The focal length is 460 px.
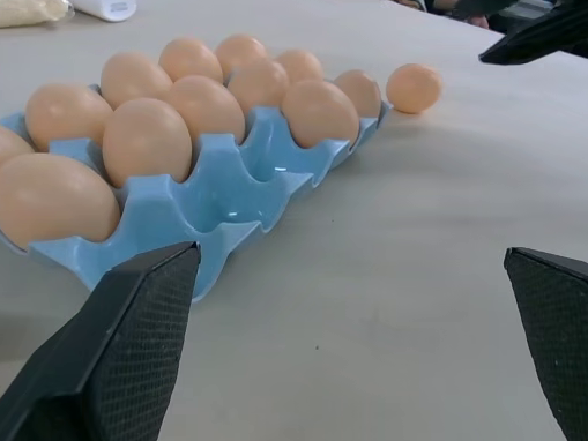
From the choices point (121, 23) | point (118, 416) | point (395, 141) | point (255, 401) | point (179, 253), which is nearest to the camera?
point (118, 416)

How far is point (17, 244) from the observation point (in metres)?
0.169

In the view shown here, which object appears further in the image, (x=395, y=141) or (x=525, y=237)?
(x=395, y=141)

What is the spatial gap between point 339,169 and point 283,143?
0.053 metres

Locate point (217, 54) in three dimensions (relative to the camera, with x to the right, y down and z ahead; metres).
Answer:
(-0.049, -0.108, 0.302)

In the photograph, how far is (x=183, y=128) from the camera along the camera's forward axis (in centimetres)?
21.2

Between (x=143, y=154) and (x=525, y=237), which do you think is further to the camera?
(x=525, y=237)

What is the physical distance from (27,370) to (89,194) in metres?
0.127

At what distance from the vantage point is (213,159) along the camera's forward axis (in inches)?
8.43

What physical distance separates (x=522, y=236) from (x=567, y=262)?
0.603ft

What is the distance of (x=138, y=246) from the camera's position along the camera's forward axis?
0.604 ft

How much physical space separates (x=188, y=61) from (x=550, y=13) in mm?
221

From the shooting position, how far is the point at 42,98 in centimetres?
21.2

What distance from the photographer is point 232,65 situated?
29.7 centimetres

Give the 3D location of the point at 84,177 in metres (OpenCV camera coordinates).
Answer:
(-0.079, -0.016, 0.177)

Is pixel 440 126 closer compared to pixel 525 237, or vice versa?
pixel 525 237

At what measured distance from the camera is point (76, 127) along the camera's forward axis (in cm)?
21.2

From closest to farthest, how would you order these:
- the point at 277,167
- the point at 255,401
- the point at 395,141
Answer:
1. the point at 255,401
2. the point at 277,167
3. the point at 395,141

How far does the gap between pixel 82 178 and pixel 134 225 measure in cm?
2.6

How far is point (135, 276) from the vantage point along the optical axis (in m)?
0.075

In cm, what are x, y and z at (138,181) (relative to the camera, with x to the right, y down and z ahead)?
(-6.3, -1.6, 18.9)

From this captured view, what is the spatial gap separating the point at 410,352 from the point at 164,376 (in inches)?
4.78

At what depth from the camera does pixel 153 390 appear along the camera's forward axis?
76mm
